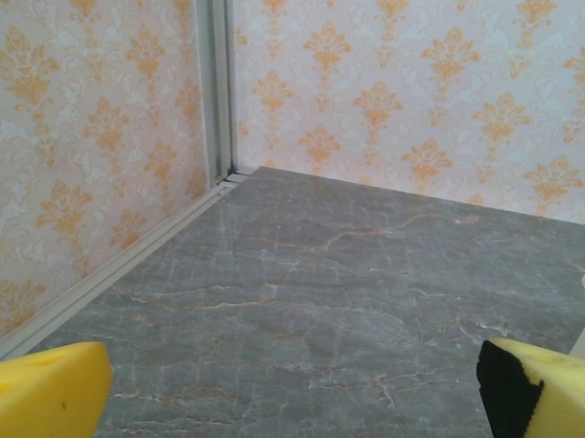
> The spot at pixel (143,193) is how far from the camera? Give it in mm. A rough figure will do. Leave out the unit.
443
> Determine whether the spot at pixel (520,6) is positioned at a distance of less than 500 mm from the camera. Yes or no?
Yes
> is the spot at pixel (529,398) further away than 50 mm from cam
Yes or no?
Yes
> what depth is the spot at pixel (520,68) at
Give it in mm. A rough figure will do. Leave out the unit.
408
